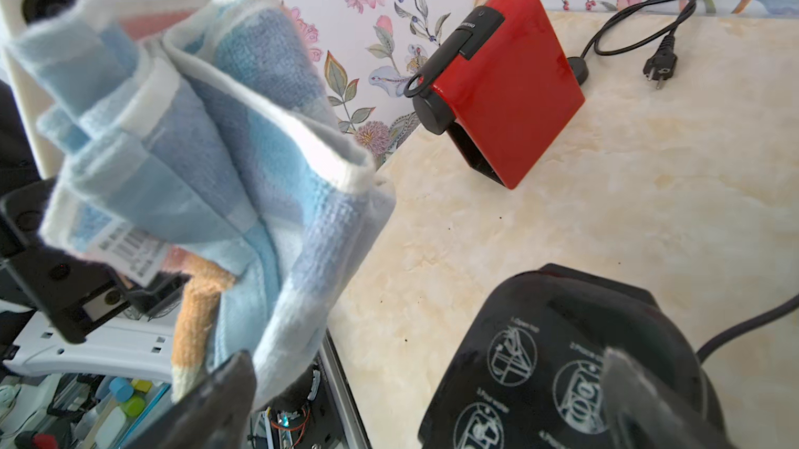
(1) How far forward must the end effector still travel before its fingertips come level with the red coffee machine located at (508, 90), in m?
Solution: That'd be 0.404m.
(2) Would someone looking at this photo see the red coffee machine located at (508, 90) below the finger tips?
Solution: No.
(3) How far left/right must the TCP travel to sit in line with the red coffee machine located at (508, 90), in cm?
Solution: It's 10.3cm to the right.
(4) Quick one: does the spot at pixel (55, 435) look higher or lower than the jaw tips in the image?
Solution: In the image, the spot at pixel (55, 435) appears lower than the jaw tips.
